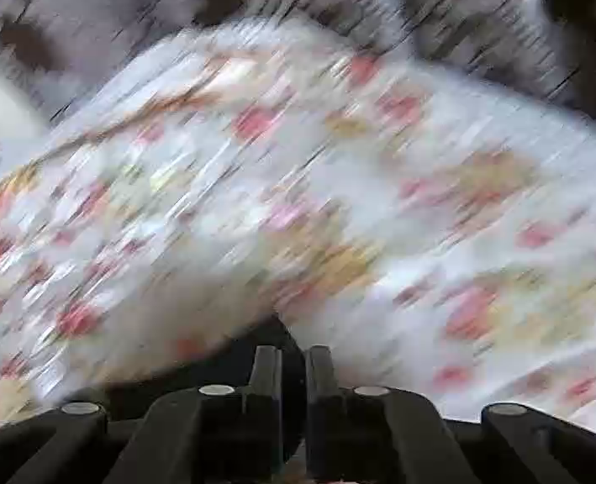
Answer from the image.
> So is point 536,311 further from the camera than 87mm, would you say?
(A) Yes
(B) No
A
> Work out whether point 503,97 or point 14,408 is the more distant one.
(A) point 503,97
(B) point 14,408
A
> Tell me: point 255,59 or point 219,344, which is nearer the camera?
(A) point 219,344
(B) point 255,59
A
> Is point 223,40 nearer the camera than point 145,332 is?
(A) No
(B) Yes
A
> Tell me how far it is between point 14,408 and point 255,59.
(A) 489mm
(B) 241mm
B
> what is distance between point 223,40 and point 145,332
(A) 219mm
(B) 472mm
A
